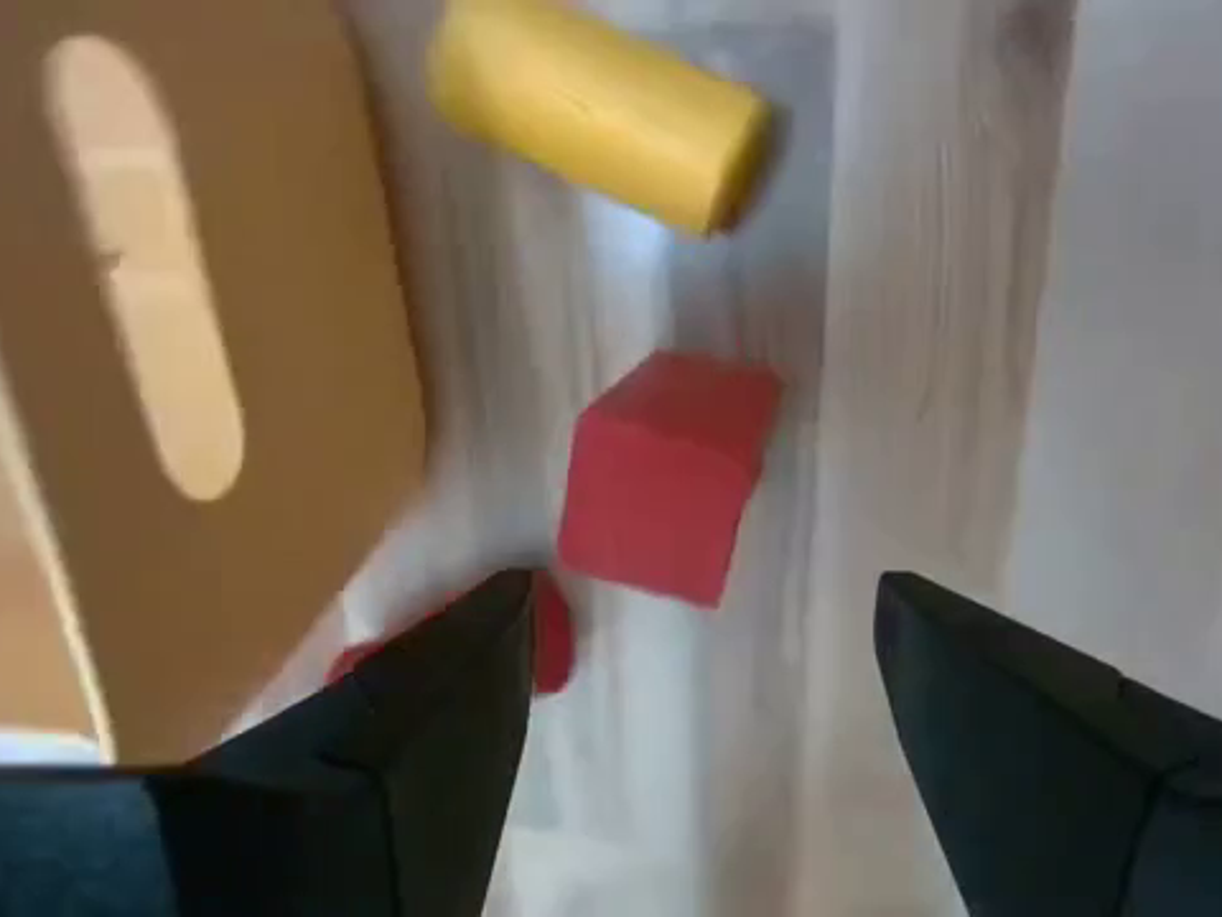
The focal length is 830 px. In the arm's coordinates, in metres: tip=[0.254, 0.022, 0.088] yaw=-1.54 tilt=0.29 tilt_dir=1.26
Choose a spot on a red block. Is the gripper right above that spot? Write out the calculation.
Red block: at (670, 472)
Where the gripper would land: (751, 528)
Error right in the image ≈ -0.014 m
Error up in the image ≈ 0.009 m
Image right, in the arm's axes = (cos(yaw), sin(yaw)) = (cos(-1.54), sin(-1.54)) = (0.031, -1.000)
Image up, in the arm's axes = (-sin(yaw), cos(yaw)) = (1.000, 0.031)
Move = error right * image right + error up * image up = -0.014 * (0.031, -1.000) + 0.009 * (1.000, 0.031) = (0.009, 0.014) m
Target = tip + move = (0.254, 0.022) + (0.009, 0.014) = (0.263, 0.036) m
Length of the move = sqrt(0.009^2 + 0.014^2) = 0.017 m
Lined up (within 0.02 m)? 0.017 < 0.02, so yes
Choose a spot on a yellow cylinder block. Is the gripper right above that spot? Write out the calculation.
Yellow cylinder block: at (596, 115)
Where the gripper would land: (751, 528)
Error right in the image ≈ -0.034 m
Error up in the image ≈ 0.070 m
Image right, in the arm's axes = (cos(yaw), sin(yaw)) = (cos(-1.54), sin(-1.54)) = (0.031, -1.000)
Image up, in the arm's axes = (-sin(yaw), cos(yaw)) = (1.000, 0.031)
Move = error right * image right + error up * image up = -0.034 * (0.031, -1.000) + 0.070 * (1.000, 0.031) = (0.069, 0.036) m
Target = tip + move = (0.254, 0.022) + (0.069, 0.036) = (0.323, 0.058) m
Length of the move = sqrt(0.069^2 + 0.036^2) = 0.078 m
Lined up (within 0.02 m)? 0.078 >= 0.02, so no
